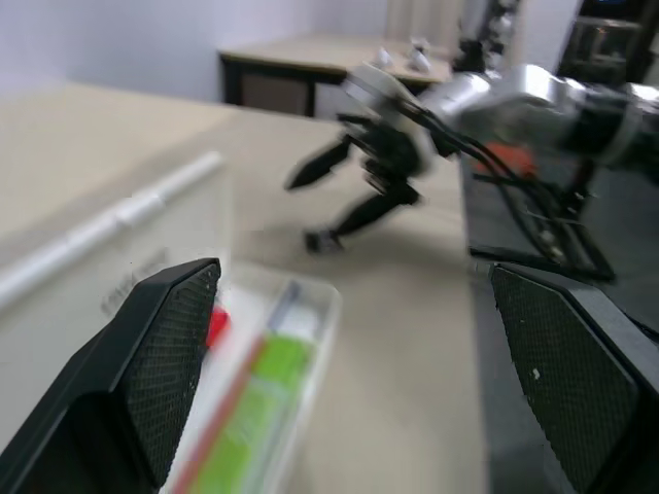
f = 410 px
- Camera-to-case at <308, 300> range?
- about 29.6 cm
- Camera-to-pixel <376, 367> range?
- about 24.9 cm
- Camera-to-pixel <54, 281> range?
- about 15.2 cm
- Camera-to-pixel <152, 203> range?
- about 18.6 cm
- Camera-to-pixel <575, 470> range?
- about 6.9 cm
